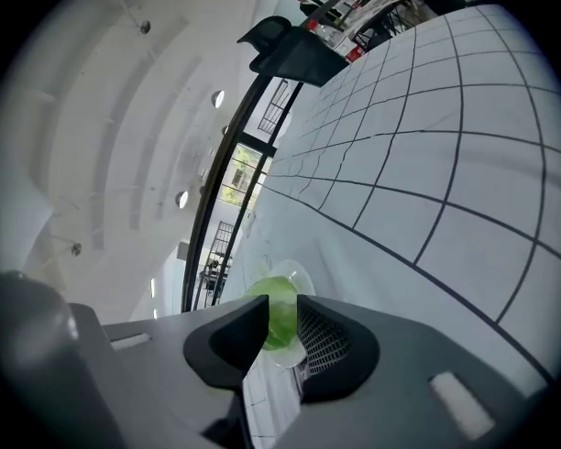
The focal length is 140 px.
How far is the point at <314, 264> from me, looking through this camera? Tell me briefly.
Around 17.7cm.
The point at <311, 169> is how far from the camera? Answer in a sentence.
The camera is 26.7cm from the point at <311, 169>.
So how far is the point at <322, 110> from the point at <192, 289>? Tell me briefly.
Straight line: 113.6cm.
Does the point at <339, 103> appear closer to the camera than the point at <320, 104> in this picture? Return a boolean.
True
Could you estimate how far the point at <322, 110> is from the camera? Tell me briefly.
30.7cm, roughly.
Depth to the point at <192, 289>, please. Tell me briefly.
Looks like 79.5cm.
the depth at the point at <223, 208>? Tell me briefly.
Approximately 567.3cm.
